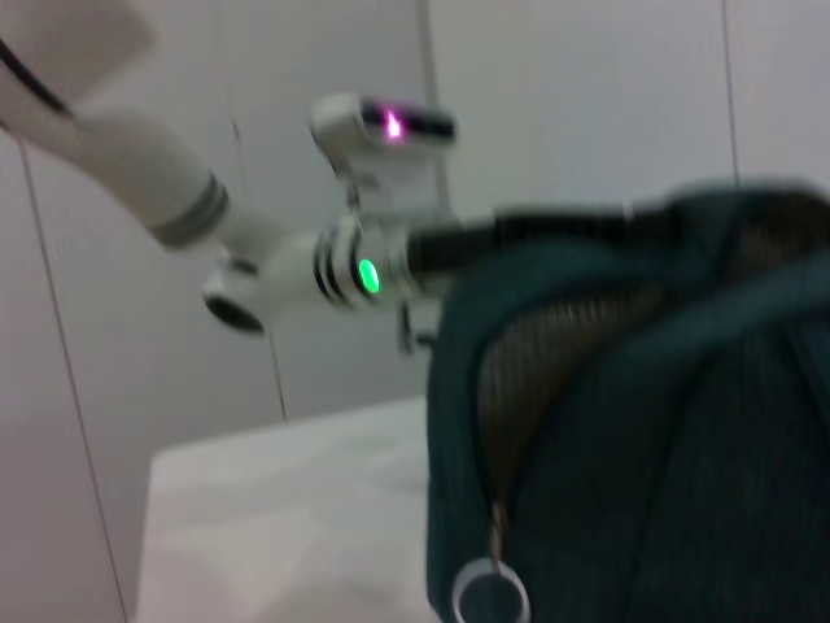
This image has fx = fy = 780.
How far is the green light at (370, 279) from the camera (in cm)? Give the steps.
Actual span ~ 2.1 cm
Edges: (364, 259), (375, 292)
Apparent span = sqrt((375 - 364)**2 + (292 - 259)**2) = 35 px
Depth = focal length * actual span / apparent span = 780 * 2.1 / 35 = 46.8 cm
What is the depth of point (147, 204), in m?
0.484
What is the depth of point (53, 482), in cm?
152.9
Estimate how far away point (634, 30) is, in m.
0.885
